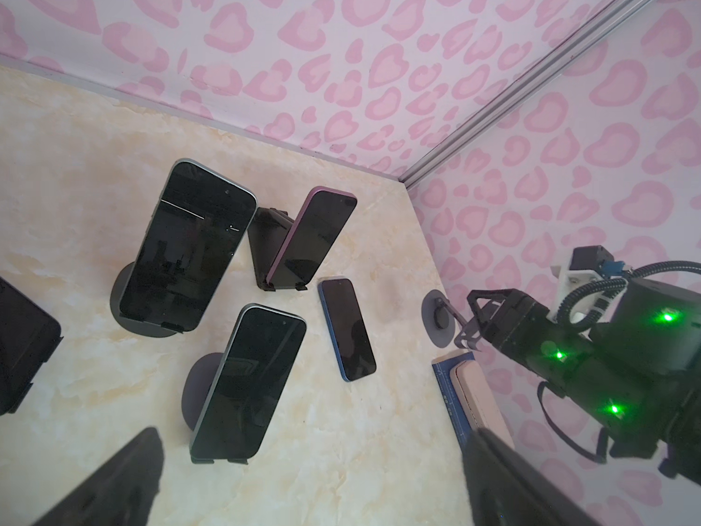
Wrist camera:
Since the grey round-base phone stand seen at (201,375) won't move, the blue-edged phone seen at (347,332) must go to the left in the image to meet it.
With respect to the purple-edged phone seen at (329,205), the fingertips show up on the left side of the frame.
Vertical direction in the photo, the purple-edged phone seen at (329,205) to the grey round-base phone stand seen at (201,375): down.
